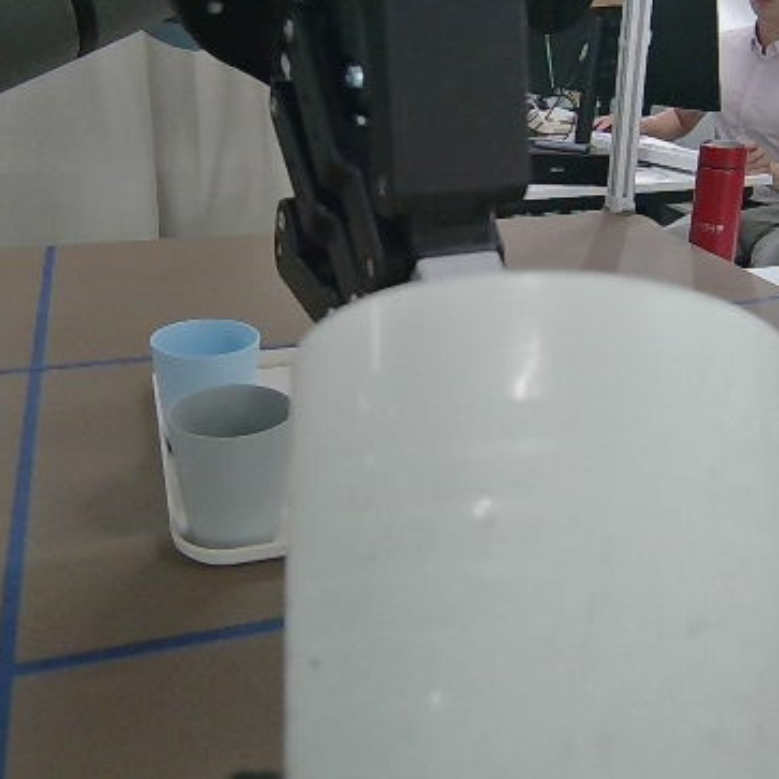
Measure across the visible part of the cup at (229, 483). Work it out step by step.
True span ≈ 10.1 cm
Edge pixels: (229, 385), (229, 548)
Span in the image = 548 - 385 = 163 px
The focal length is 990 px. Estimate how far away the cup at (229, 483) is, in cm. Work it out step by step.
Depth = focal length * true span / span in the image = 990 * 10.1 / 163 = 61.3 cm
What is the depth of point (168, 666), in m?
0.512
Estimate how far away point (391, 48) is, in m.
0.211
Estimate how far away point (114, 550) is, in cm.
61.0
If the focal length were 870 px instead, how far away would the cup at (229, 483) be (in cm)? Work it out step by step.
Depth = focal length * true span / span in the image = 870 * 10.1 / 163 = 53.9 cm
